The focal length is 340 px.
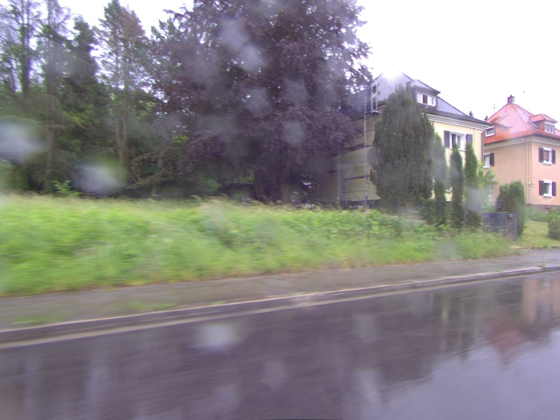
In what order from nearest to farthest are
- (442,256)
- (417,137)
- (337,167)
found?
(442,256) < (417,137) < (337,167)

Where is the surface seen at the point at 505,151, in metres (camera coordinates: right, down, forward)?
(21.96, -5.53, 32.18)

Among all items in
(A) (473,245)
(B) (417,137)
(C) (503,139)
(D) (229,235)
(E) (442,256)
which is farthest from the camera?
(C) (503,139)

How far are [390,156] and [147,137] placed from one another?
36.5 metres

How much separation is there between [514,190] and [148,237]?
51.8ft

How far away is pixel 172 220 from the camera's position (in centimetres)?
957

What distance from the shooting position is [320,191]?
29989mm

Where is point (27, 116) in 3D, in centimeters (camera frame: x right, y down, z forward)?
(-2052, -733, 2960)

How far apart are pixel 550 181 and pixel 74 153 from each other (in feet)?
148

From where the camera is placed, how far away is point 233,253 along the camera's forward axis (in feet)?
25.3

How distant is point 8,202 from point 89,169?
75.8 feet

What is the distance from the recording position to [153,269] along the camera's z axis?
6811 mm

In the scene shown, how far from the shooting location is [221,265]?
721cm

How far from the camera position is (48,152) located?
3531 centimetres

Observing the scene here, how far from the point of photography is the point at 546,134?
30406 millimetres

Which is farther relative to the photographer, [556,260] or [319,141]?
[319,141]

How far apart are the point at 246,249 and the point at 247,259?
1.14 m

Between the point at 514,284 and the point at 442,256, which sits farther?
the point at 514,284

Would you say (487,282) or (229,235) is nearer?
(487,282)

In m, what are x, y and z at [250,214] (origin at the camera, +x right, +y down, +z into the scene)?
(-0.93, 0.12, 11.07)

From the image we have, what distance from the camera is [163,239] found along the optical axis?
743 centimetres

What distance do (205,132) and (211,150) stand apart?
6.39 ft

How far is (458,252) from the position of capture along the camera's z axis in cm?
1056
